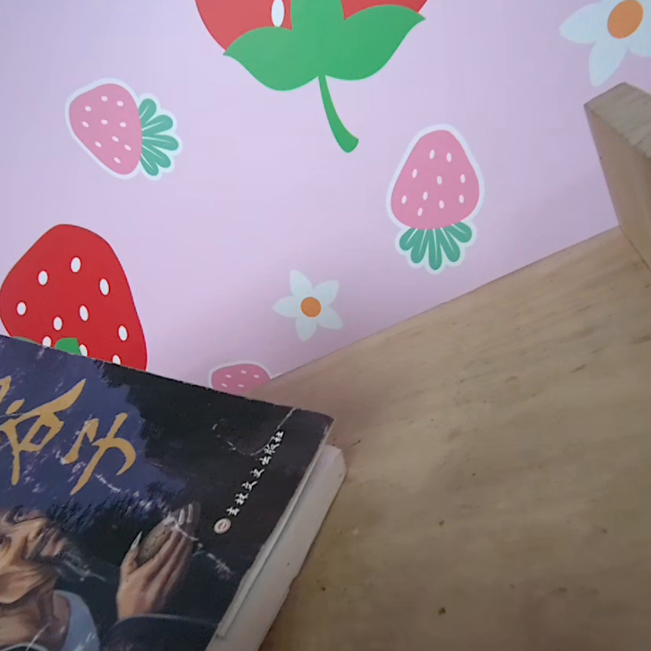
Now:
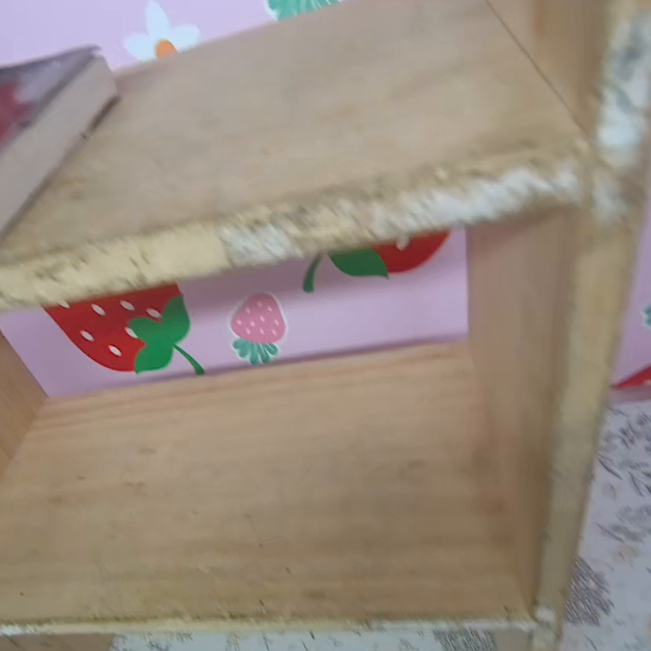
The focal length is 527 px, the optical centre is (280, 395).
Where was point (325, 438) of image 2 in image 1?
out of view
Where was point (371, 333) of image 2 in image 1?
hidden
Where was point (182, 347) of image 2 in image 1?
hidden
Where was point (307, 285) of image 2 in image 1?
hidden
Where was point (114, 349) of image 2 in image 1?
hidden
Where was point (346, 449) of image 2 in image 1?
out of view
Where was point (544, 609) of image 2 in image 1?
out of view
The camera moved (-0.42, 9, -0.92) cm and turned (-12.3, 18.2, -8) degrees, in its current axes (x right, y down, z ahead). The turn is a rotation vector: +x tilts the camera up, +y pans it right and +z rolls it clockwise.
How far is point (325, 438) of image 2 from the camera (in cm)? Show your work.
In image 1: out of view, so can't triangulate
Estimated depth ≈ 36.5 cm
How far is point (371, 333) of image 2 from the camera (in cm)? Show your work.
In image 1: hidden, so can't triangulate
Estimated depth ≈ 60.8 cm
